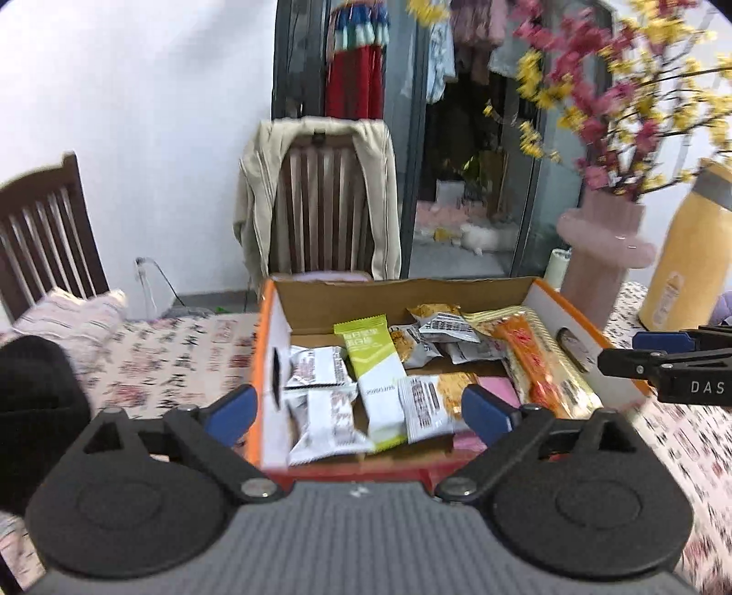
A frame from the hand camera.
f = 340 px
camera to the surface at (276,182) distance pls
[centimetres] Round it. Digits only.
101
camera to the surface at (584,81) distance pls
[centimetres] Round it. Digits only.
23
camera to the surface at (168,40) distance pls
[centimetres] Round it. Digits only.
99
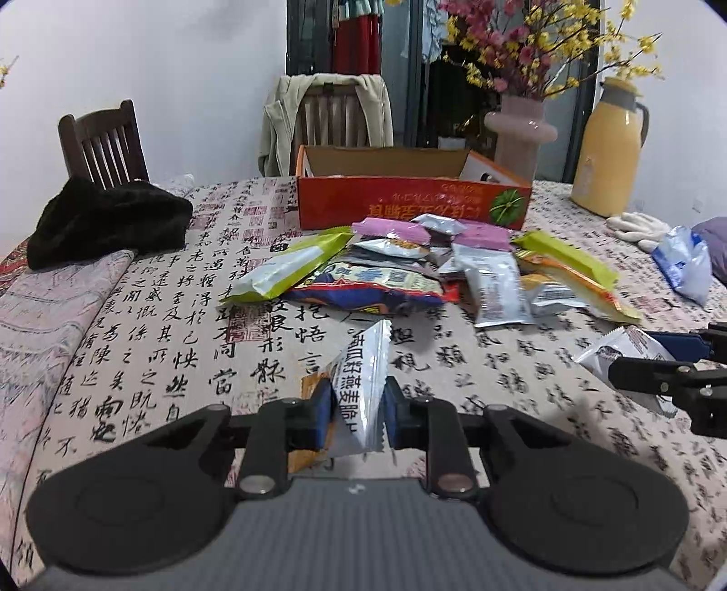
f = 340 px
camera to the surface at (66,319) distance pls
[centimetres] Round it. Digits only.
24
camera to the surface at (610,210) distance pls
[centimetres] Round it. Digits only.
55
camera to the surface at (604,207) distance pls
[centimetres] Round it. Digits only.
55
